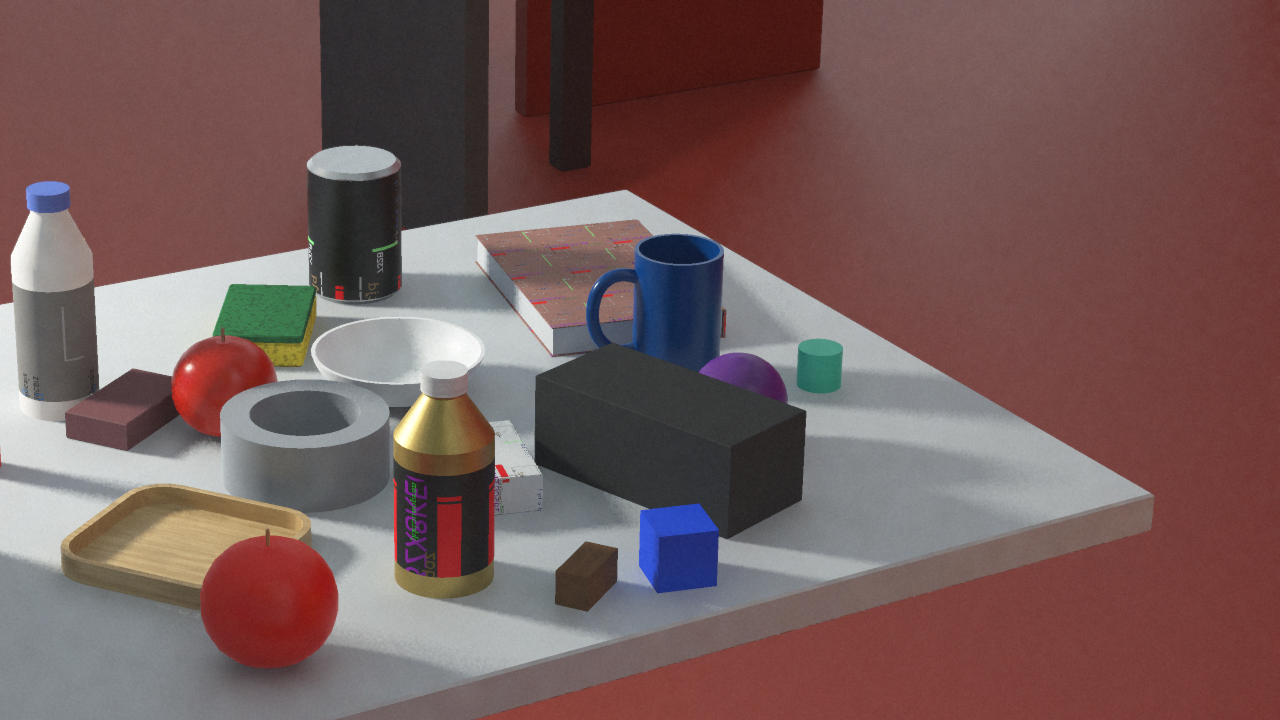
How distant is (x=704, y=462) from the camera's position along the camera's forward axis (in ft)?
6.389

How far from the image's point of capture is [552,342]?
223.2 centimetres

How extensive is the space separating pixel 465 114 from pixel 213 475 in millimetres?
2524

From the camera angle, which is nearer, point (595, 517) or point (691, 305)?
point (595, 517)

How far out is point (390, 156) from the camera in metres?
2.316

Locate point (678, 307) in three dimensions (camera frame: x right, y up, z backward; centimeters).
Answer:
(2.8, 3.8, -214.8)

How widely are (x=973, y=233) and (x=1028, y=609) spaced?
1.320 m

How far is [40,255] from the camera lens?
2057 millimetres

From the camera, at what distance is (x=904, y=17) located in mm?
5966

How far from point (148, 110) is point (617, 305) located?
3176 mm

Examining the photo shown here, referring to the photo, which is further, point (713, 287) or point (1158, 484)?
point (1158, 484)

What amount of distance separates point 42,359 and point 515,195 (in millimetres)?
2869

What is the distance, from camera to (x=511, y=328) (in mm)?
2284

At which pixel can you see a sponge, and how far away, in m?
[271, 319], 2.221 m

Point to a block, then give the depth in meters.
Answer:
[678,548], 1.873 meters

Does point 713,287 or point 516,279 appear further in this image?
point 516,279

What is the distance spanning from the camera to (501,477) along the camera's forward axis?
6.467ft

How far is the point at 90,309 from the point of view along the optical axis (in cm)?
209.0

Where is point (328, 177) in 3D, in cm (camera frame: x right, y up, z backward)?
(-24.2, 14.2, -227.9)
